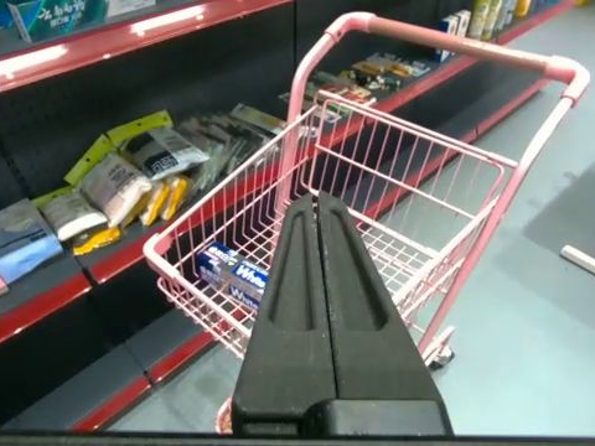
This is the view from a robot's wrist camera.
Give the depth of the spot at pixel 118,316 relative to the camera. Use cm. Digits only. 106.8
Along the viewing direction, how far away is the spot at pixel 549,419 (cm)? Digits only. 110.5
How far off is the spot at pixel 139,202 from whoever took this picture (cm)? Digits only. 88.3
Camera distance of the spot at pixel 498,420 (cm)? Digits only. 109.4
Please determine how far apart the spot at pixel 227,151 and the spot at pixel 493,424 are. Use cm. Digits only. 98.5
Please estimate how far the spot at pixel 498,420 lies from the spot at pixel 549,419. Use cm. Digits only. 13.7
